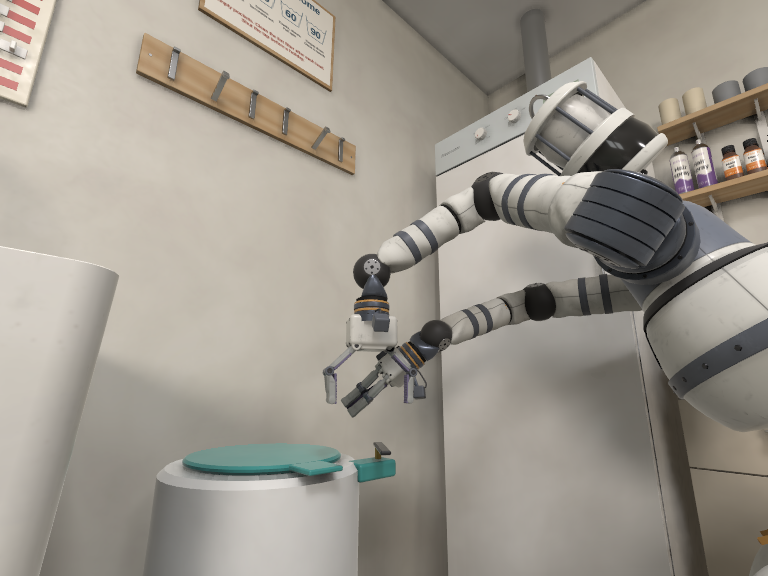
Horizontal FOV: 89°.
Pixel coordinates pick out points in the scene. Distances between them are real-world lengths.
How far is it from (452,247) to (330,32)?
885 millimetres

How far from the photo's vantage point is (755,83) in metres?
1.25

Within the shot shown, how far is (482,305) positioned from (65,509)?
894 millimetres

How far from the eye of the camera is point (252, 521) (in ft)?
1.75

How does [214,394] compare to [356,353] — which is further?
[356,353]

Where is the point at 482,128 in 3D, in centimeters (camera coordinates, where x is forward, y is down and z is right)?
(138.4, -56.2, 34.7)

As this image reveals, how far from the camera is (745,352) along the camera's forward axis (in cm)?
41.5

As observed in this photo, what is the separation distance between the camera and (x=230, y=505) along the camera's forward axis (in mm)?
535

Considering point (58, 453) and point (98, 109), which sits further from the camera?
point (98, 109)

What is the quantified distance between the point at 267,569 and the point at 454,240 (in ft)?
3.67

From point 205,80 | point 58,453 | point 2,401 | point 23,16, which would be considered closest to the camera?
point 2,401

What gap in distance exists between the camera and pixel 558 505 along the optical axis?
1.00 m

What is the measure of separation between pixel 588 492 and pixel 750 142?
119.1cm

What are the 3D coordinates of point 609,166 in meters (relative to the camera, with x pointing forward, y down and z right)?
(0.636, -0.197, 0.365)

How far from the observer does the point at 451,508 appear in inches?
48.31

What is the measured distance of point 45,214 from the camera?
768 mm

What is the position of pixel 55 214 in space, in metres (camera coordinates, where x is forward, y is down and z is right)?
(0.779, -0.146, -0.652)

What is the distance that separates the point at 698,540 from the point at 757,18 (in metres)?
1.72

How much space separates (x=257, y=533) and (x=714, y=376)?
1.972ft

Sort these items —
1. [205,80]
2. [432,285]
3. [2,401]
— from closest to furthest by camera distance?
[2,401] < [205,80] < [432,285]

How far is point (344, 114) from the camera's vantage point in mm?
1398

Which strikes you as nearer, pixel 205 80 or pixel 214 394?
pixel 214 394

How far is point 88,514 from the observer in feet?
2.40
